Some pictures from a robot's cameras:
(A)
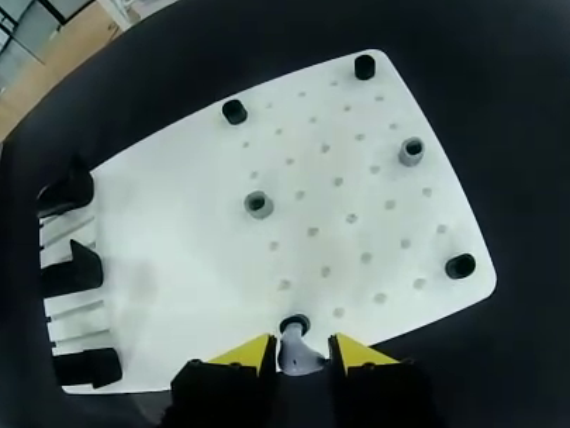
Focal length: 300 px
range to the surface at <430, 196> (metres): 0.134
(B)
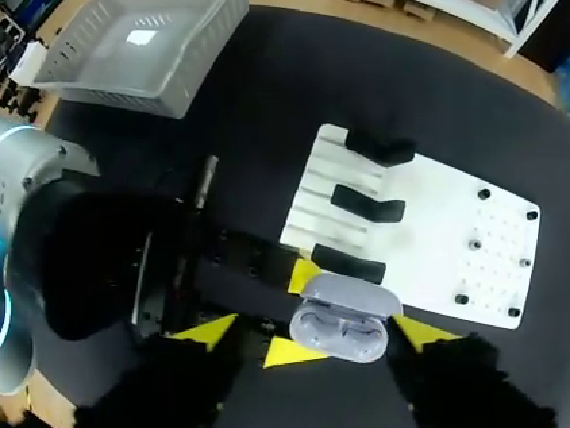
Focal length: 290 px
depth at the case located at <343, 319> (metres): 0.125
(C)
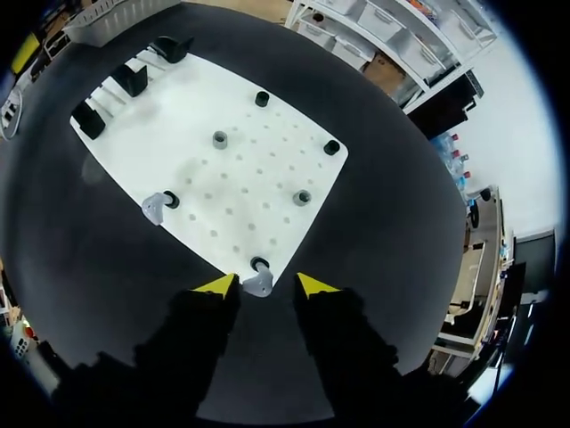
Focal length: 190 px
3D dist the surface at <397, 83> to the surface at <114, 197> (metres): 1.764
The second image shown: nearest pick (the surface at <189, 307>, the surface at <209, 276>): surface at <189, 307>
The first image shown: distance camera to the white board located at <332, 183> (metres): 0.146
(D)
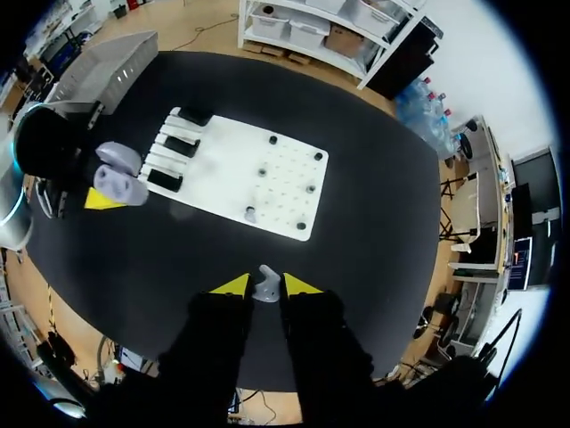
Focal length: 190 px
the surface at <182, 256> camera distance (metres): 0.258
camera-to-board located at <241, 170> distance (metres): 0.283
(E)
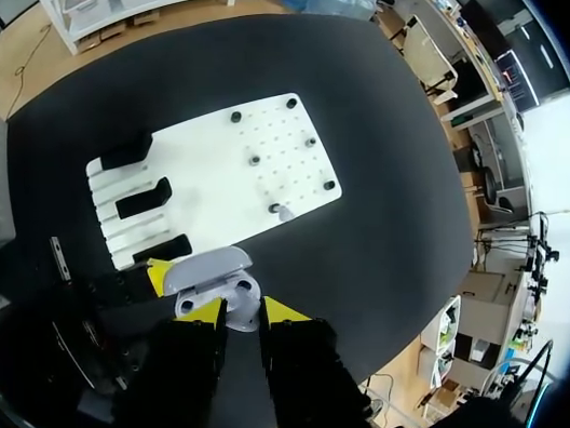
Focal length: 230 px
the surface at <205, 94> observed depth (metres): 0.254
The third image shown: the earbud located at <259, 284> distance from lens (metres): 0.104
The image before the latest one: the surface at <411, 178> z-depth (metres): 0.351
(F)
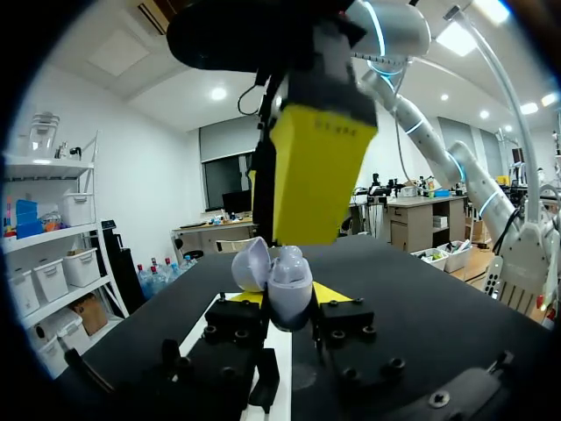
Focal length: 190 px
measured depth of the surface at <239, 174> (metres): 3.125
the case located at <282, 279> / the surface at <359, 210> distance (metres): 2.634
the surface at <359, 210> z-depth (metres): 2.513
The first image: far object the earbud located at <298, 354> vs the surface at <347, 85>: surface at <347, 85>
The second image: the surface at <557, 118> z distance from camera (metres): 0.274
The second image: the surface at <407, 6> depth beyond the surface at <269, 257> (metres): 1.027
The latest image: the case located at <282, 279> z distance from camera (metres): 0.085
